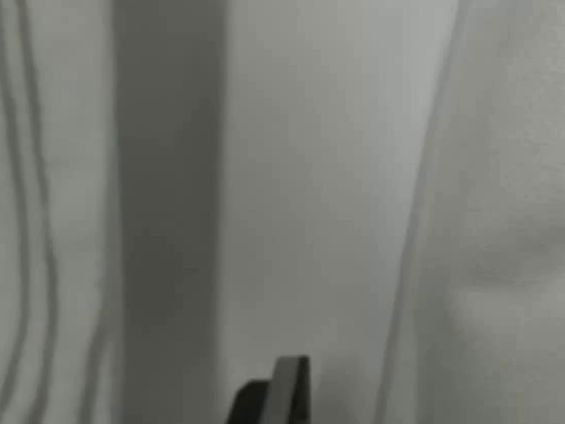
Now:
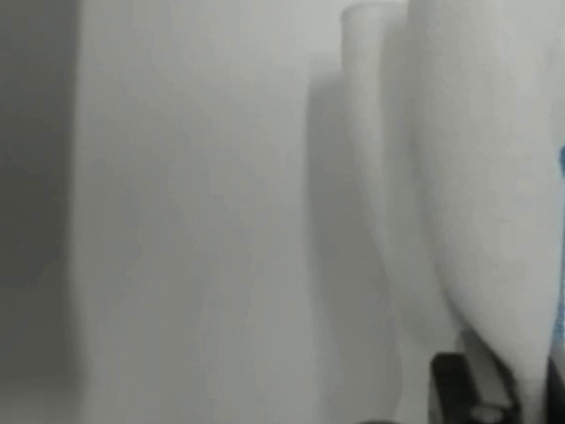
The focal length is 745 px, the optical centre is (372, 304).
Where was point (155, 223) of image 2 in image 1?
[314, 293]
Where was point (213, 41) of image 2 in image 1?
[380, 71]
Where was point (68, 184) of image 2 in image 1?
[216, 254]
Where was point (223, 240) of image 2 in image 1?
[389, 308]
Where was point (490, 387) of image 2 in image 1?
on the gripper
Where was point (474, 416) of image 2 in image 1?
on the gripper
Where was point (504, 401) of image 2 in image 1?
on the gripper
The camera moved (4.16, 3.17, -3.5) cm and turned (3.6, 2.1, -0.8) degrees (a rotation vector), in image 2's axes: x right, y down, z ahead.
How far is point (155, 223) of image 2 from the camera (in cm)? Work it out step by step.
Match in image 1: (314, 293)
Lens distortion: small
With the camera's turn undone = (314, 293) rotated by (-3.6, -2.1, 0.8) degrees = (286, 339)
Parallax in x = 286 − 155 = 131 px
Pixels from centre = 286 − 372 = -86 px
Depth = (focal length × move right − pixels from centre × move ahead) ÷ parallax = (745 × 4.16 − (-86) × (-3.5)) ÷ 131 = (3099.2 − 301) ÷ 131 = 2798.2 ÷ 131 = 21.4 cm
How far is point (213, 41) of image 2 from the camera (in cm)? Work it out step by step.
Match in image 1: (380, 71)
Lens distortion: small
With the camera's turn undone = (380, 71) rotated by (-3.6, -2.1, 0.8) degrees = (356, 121)
Parallax in x = 356 − 213 = 143 px
Pixels from centre = 356 − 372 = -16 px
Depth = (focal length × move right − pixels from centre × move ahead) ÷ parallax = (745 × 4.16 − (-16) × (-3.5)) ÷ 143 = (3099.2 − 56) ÷ 143 = 3043.2 ÷ 143 = 21.3 cm
